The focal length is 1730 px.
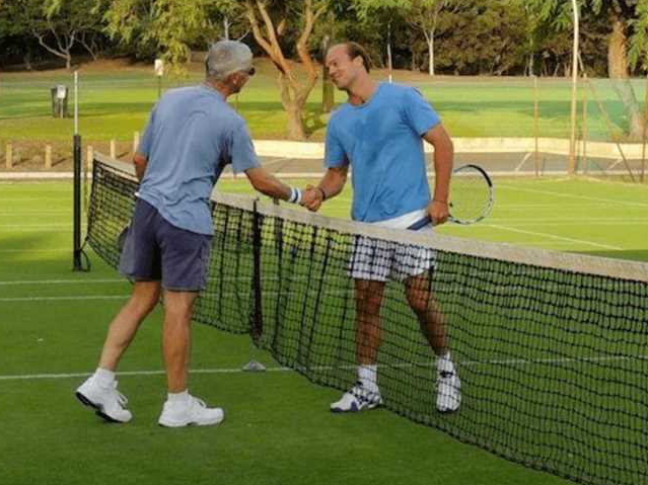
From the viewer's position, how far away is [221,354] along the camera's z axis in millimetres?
12411

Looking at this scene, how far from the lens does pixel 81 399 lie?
31.3 ft

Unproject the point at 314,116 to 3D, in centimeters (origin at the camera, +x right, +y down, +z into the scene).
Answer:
(-33, -455, 6265)

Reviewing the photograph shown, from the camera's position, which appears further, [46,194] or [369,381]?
[46,194]

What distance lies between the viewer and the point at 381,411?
10.1 metres

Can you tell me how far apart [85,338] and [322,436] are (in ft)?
14.3

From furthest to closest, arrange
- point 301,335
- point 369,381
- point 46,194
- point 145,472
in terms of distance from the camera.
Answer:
point 46,194 → point 301,335 → point 369,381 → point 145,472

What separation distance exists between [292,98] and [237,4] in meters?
3.62

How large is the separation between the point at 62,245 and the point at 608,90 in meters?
31.9

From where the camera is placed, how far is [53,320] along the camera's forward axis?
47.1 feet

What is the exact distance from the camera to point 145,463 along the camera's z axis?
8.62 m

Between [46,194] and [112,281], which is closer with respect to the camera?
[112,281]

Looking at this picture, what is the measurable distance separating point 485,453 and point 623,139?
136 feet

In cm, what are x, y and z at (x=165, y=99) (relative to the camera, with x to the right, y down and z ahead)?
(-85, -77, 929)

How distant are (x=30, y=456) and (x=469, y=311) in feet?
20.6

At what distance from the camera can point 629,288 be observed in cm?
1489

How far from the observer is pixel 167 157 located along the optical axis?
924cm

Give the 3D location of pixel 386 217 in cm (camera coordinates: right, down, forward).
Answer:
(36, -15, 992)

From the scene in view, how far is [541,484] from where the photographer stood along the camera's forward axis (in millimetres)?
8198

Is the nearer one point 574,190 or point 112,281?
point 112,281

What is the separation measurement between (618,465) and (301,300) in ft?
23.0

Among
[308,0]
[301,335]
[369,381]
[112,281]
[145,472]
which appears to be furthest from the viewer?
[308,0]

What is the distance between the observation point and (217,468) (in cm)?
852
